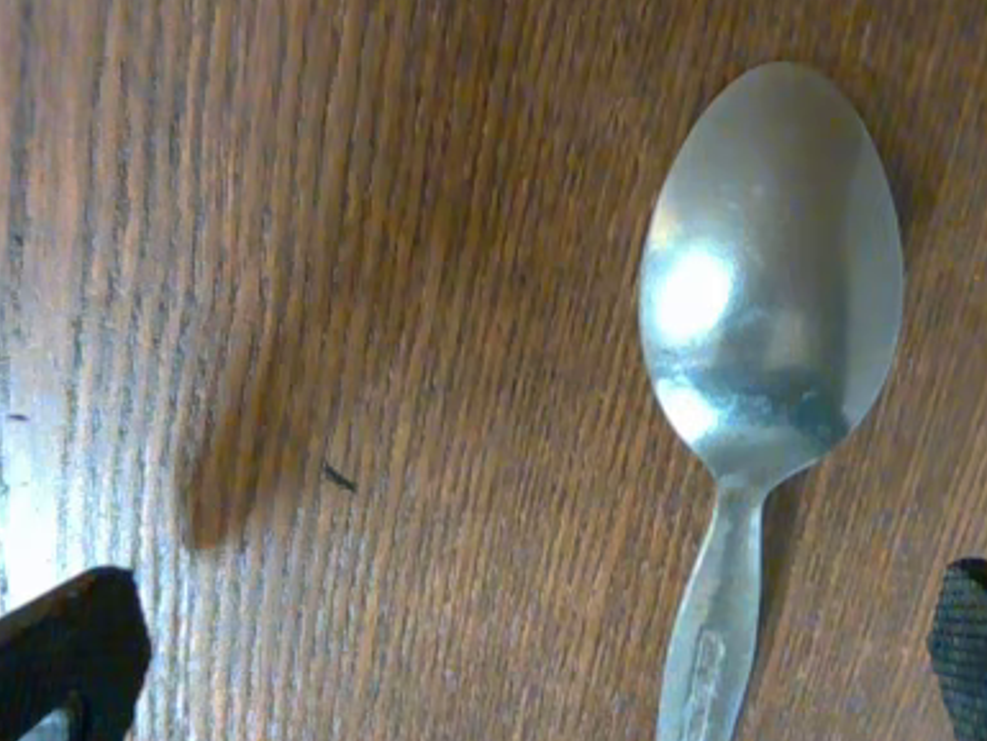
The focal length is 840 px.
Operator: Sweeping your eyes across from the left edge, would the metal spoon @ (775,247) be seen after or before the midpoint?
Robot: After.
Operator: A curtain is lowered over the photo from its top edge. Which of the utensil handle @ (711,642) or the metal spoon @ (775,247) gets covered first?
Robot: The metal spoon.
